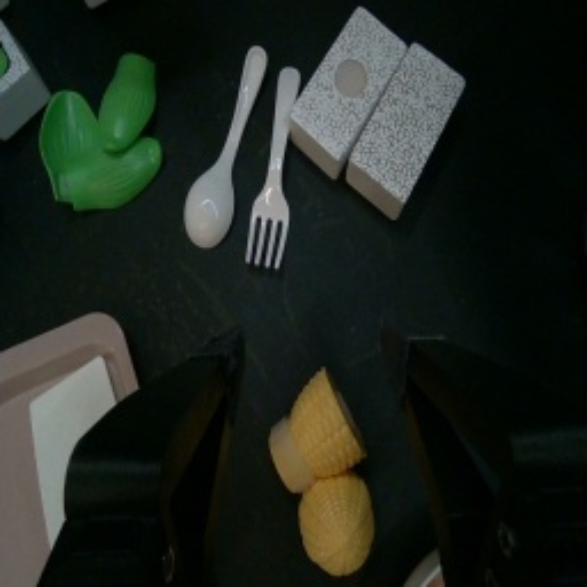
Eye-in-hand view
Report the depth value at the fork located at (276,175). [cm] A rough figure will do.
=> It's 22 centimeters away.
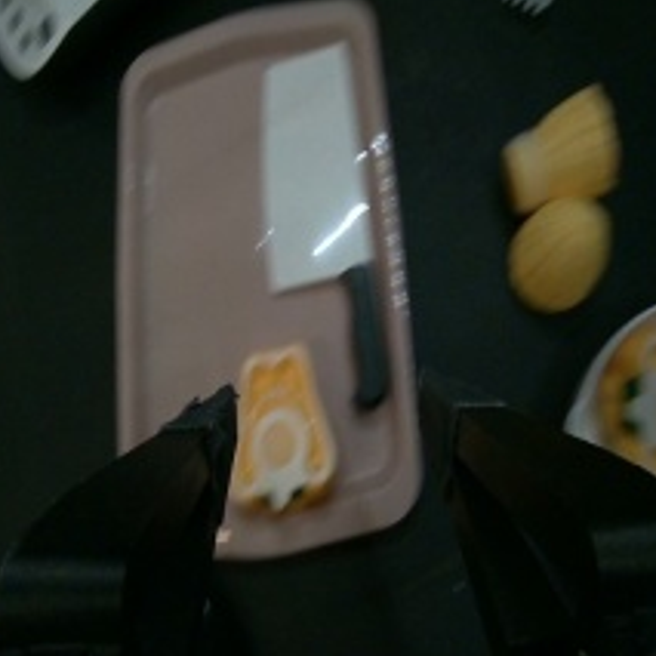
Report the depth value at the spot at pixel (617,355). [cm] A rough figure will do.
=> It's 22 centimeters away.
